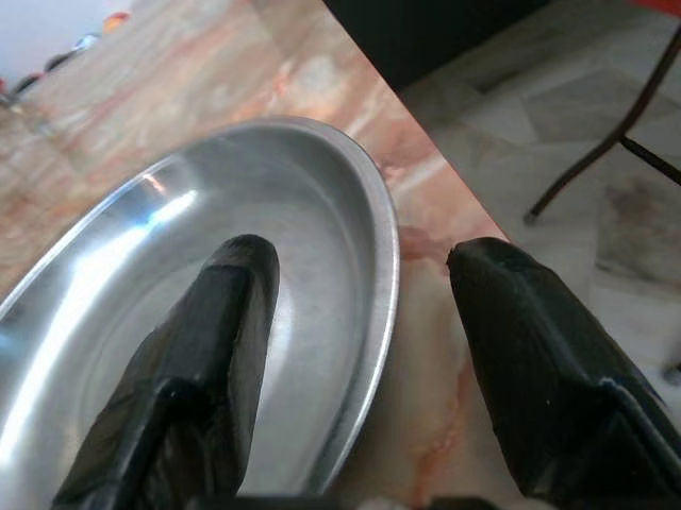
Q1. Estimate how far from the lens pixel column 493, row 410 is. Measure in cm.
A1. ~8.7 centimeters.

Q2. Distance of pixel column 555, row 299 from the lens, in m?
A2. ~0.067 meters.

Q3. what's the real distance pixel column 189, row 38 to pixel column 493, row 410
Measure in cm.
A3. ~48.3 centimeters.

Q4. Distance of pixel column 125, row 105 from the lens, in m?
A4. ~0.418 meters.

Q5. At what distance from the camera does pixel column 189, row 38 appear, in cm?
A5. ~44.7 centimeters.

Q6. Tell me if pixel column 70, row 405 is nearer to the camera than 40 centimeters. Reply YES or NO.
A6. YES.

